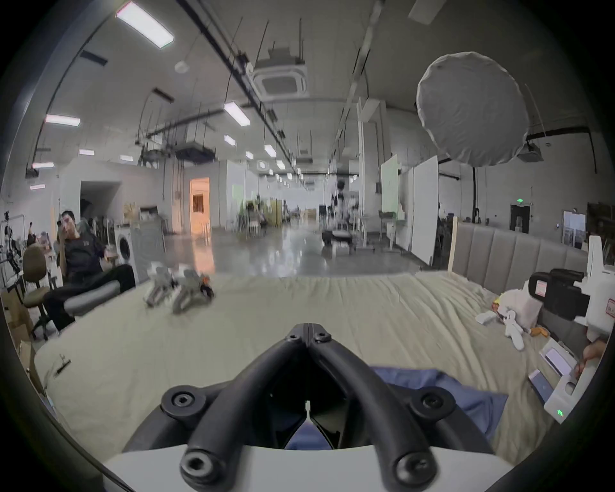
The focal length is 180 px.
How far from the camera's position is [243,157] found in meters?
7.067

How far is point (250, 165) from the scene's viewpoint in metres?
7.296

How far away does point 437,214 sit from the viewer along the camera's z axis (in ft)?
7.316

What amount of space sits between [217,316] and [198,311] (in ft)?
0.326

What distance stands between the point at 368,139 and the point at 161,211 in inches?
318.30

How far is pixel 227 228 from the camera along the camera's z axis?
21.154 feet

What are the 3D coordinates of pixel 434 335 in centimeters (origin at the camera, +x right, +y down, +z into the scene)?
(41.7, 29.4, 45.5)

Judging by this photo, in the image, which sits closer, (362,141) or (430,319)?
(430,319)

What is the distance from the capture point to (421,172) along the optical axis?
2667 millimetres

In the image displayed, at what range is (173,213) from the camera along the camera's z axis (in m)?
5.754

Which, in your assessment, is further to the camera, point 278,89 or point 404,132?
point 404,132

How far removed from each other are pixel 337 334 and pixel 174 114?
7117 millimetres

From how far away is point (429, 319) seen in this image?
549 mm

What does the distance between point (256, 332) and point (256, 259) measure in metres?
2.911

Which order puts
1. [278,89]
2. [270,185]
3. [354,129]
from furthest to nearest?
1. [270,185]
2. [354,129]
3. [278,89]

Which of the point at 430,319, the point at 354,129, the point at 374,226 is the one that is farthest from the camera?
the point at 354,129

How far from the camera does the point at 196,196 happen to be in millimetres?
6378

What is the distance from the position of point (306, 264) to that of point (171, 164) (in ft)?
22.680

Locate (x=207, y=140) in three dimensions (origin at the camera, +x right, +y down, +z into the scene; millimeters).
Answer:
(-3935, -4165, 5615)

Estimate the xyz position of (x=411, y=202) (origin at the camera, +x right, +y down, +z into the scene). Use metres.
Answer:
(2.078, -0.890, 3.215)

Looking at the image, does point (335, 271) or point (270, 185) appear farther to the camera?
point (270, 185)

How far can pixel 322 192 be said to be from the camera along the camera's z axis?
7020mm

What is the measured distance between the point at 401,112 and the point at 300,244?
6.362 metres
